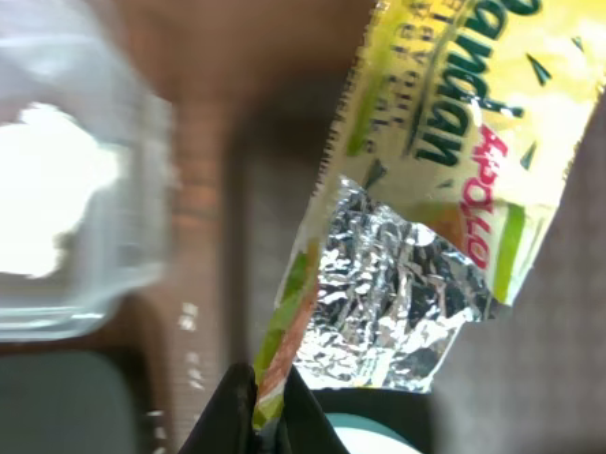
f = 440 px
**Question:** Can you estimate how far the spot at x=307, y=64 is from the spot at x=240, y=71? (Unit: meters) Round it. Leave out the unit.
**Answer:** 0.04

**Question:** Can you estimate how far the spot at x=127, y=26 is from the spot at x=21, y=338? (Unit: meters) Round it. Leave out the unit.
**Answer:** 0.19

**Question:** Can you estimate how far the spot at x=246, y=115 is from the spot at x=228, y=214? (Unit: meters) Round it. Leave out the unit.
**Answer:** 0.06

